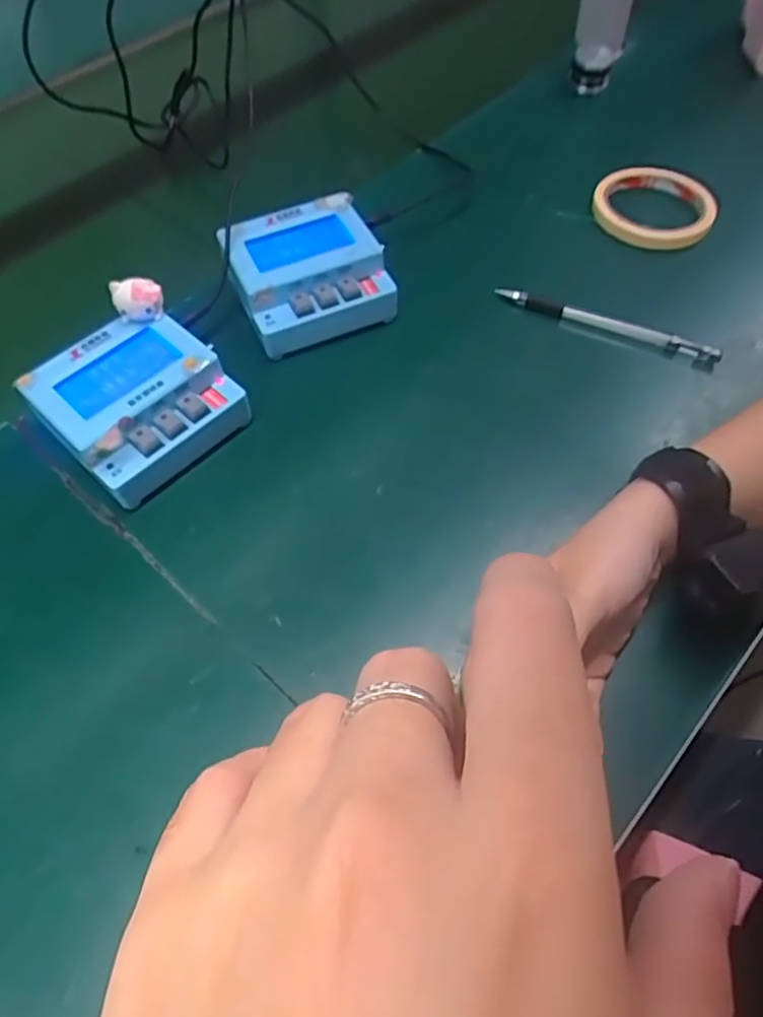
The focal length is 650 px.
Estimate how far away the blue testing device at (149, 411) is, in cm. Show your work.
Edges: (69, 453), (210, 347)
True size ≈ 11.2 cm
Apparent size = √((210 - 69)² + (453 - 347)²) = 176 px
Depth = focal length × true size / apparent size = 650 × 11.2 / 176 = 41.4 cm
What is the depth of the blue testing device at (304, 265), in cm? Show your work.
Edges: (238, 296), (384, 248)
True size ≈ 11.0 cm
Apparent size = √((384 - 238)² + (296 - 248)²) = 154 px
Depth = focal length × true size / apparent size = 650 × 11.0 / 154 = 46.4 cm
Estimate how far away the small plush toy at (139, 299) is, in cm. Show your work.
Edges: (111, 299), (163, 299)
True size ≈ 3.3 cm
Apparent size = 163 - 111 = 52 px
Depth = focal length × true size / apparent size = 650 × 3.3 / 52 = 41.2 cm
